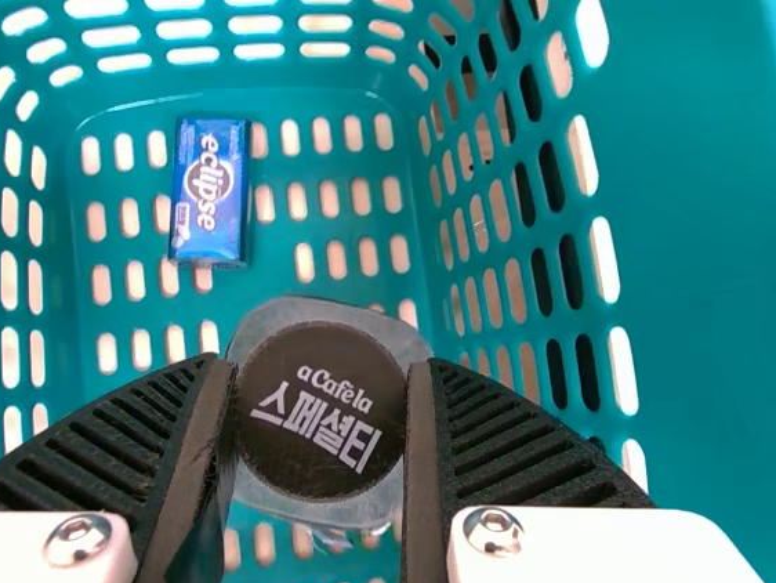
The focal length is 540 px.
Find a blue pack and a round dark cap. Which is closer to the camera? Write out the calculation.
Blue pack: at (211, 159), depth ≈ 27.4 cm
Round dark cap: at (322, 390), depth ≈ 11.3 cm
Comparison: 11.3 < 27.4
Closer: round dark cap
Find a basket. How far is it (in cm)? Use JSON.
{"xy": [555, 185], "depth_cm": 18.2}
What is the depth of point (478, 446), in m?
0.093
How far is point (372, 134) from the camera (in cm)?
30.5
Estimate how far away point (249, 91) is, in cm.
29.6
